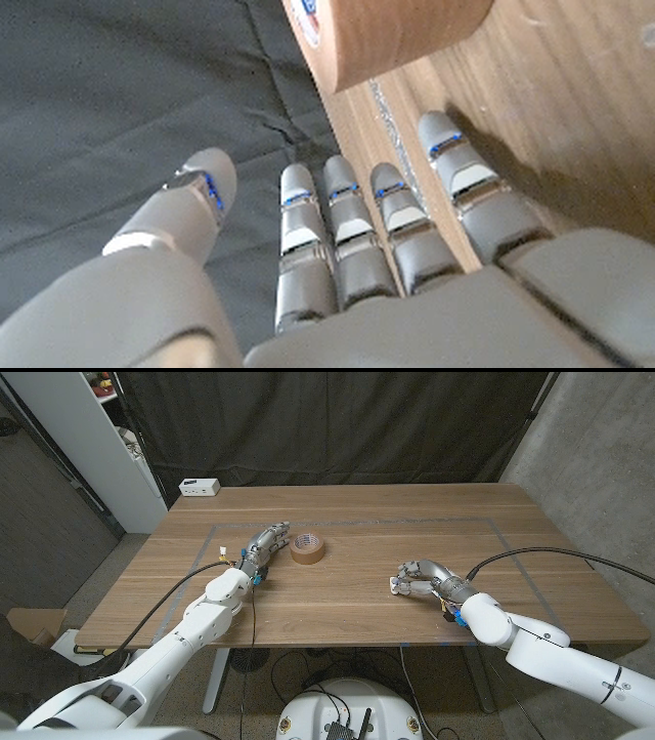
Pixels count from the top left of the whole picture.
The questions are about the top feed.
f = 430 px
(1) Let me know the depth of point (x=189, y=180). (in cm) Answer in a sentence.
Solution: The range from the camera to point (x=189, y=180) is 10.1 centimetres.
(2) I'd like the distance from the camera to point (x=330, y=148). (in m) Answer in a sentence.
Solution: The distance between the lens and point (x=330, y=148) is 0.608 metres.
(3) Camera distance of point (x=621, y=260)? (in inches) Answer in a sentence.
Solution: In this image, the depth of point (x=621, y=260) is roughly 2.7 inches.
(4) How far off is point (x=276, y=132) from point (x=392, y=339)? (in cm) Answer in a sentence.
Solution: The direct distance between point (x=392, y=339) and point (x=276, y=132) works out to 56.3 centimetres.
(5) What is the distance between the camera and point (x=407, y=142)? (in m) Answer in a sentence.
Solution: In camera coordinates, point (x=407, y=142) has a depth of 0.275 metres.
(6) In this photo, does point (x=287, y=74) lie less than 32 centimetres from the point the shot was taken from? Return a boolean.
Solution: false
